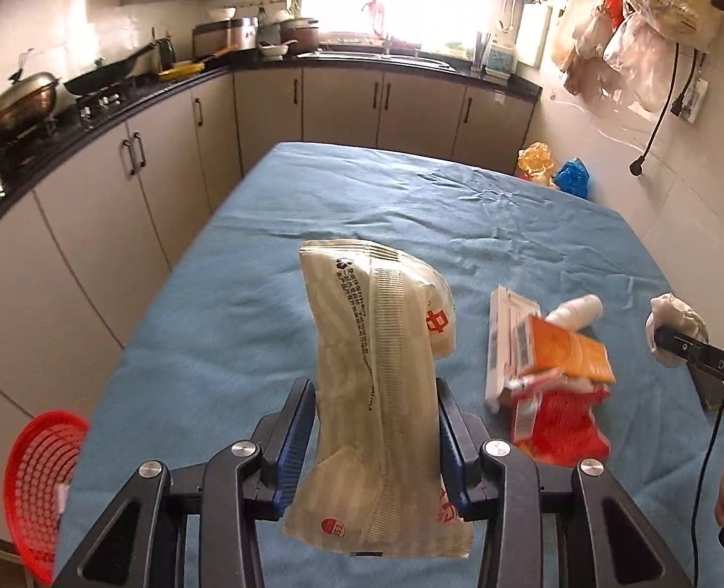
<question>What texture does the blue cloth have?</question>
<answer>The blue cloth is wrinkled, with creases across its surface.</answer>
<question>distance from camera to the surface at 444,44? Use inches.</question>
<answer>56.5 inches</answer>
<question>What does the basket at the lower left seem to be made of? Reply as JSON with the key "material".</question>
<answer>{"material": "plastic"}</answer>
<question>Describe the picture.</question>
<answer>A gripper holds a beige package over a blue-covered table with other small packages on it, in a kitchen with light cabinets and a dark countertop.</answer>
